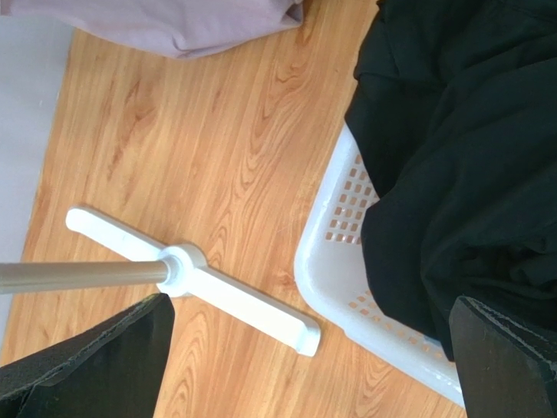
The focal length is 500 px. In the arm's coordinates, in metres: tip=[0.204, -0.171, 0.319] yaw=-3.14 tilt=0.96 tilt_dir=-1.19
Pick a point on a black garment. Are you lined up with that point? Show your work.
Black garment: pixel (543, 121)
Going straight down, the gripper lands at: (448, 277)
Offset right in the picture ≈ 0.053 m
Offset up in the picture ≈ 0.086 m
Picture right, in the arm's axes = (cos(yaw), sin(yaw)) = (cos(-3.14), sin(-3.14)) = (-1.000, -0.002)
Picture up, in the arm's axes = (-sin(yaw), cos(yaw)) = (0.002, -1.000)
Move = offset right × picture right + offset up × picture up = 0.053 × (-1.000, -0.002) + 0.086 × (0.002, -1.000) = (-0.053, -0.086) m
Target = tip + move = (0.204, -0.171) + (-0.053, -0.086) = (0.151, -0.257) m
Length of the move = √((-0.053)² + (-0.086)²) = 0.101 m
Lined up (within 0.02 m)? 0.101 ≥ 0.02, so no
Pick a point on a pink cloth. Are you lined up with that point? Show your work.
Pink cloth: pixel (172, 9)
Going straight down, the gripper lands at: (448, 277)
Offset right in the picture ≈ -0.243 m
Offset up in the picture ≈ 0.221 m
Picture right, in the arm's axes = (cos(yaw), sin(yaw)) = (cos(-3.14), sin(-3.14)) = (-1.000, -0.002)
Picture up, in the arm's axes = (-sin(yaw), cos(yaw)) = (0.002, -1.000)
Move = offset right × picture right + offset up × picture up = -0.243 × (-1.000, -0.002) + 0.221 × (0.002, -1.000) = (0.243, -0.221) m
Target = tip + move = (0.204, -0.171) + (0.243, -0.221) = (0.447, -0.392) m
Length of the move = √(0.243² + (-0.221)²) = 0.328 m
Lined up (within 0.02 m)? 0.328 ≥ 0.02, so no
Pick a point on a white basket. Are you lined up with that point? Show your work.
White basket: pixel (328, 265)
Going straight down, the gripper lands at: (448, 277)
Offset right in the picture ≈ -0.104 m
Offset up in the picture ≈ 0.002 m
Picture right, in the arm's axes = (cos(yaw), sin(yaw)) = (cos(-3.14), sin(-3.14)) = (-1.000, -0.002)
Picture up, in the arm's axes = (-sin(yaw), cos(yaw)) = (0.002, -1.000)
Move = offset right × picture right + offset up × picture up = -0.104 × (-1.000, -0.002) + 0.002 × (0.002, -1.000) = (0.104, -0.002) m
Target = tip + move = (0.204, -0.171) + (0.104, -0.002) = (0.308, -0.173) m
Length of the move = √(0.104² + (-0.002)²) = 0.104 m
Lined up (within 0.02 m)? 0.104 ≥ 0.02, so no
